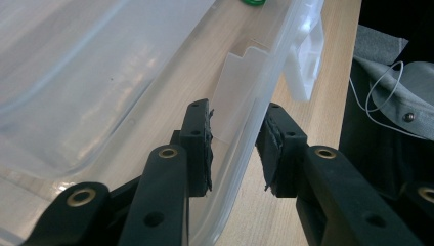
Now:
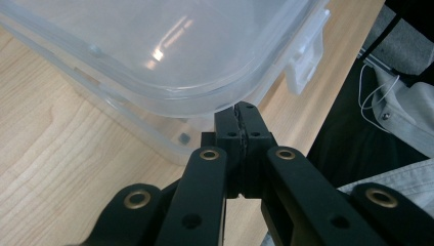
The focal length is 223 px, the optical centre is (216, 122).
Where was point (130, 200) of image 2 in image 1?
on the gripper
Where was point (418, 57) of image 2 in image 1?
[388, 48]
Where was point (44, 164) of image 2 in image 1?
out of view
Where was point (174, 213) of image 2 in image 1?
on the gripper
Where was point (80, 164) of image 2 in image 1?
out of view
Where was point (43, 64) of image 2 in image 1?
out of view
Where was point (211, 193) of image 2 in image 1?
on the gripper
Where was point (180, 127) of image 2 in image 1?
hidden
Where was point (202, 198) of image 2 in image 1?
on the gripper
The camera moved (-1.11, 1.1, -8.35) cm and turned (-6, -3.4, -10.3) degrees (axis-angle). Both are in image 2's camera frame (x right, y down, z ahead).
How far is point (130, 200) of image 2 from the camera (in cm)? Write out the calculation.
Match in image 1: it moves with the camera, so can't triangulate
Depth ≈ 5.9 cm
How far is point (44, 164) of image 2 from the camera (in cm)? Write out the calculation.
Match in image 1: out of view, so can't triangulate
Depth ≈ 21.1 cm
